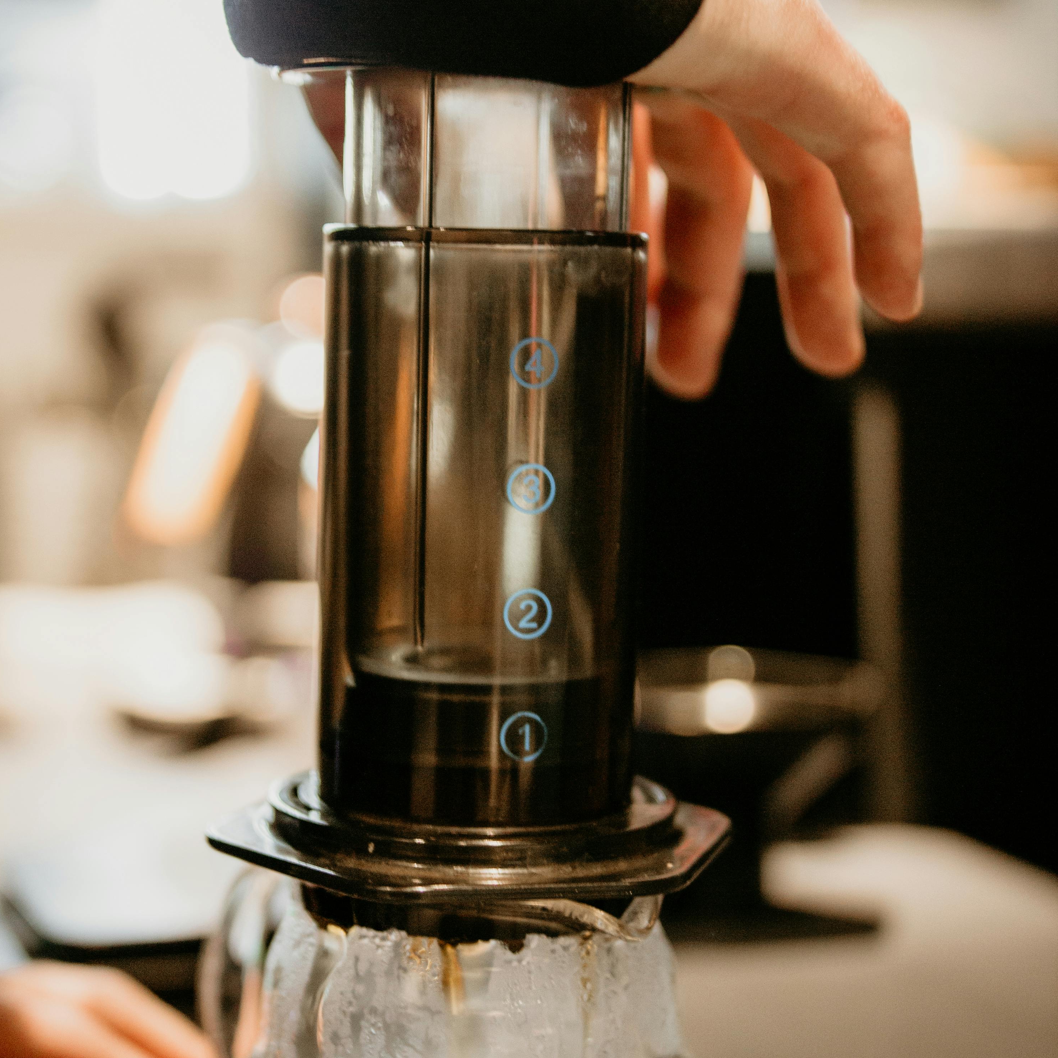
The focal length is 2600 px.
The breadth of the transparent plastic cylinder is about 2.5 inches.
The longest measurement of the transparent plastic cylinder is around 6.0 inches.
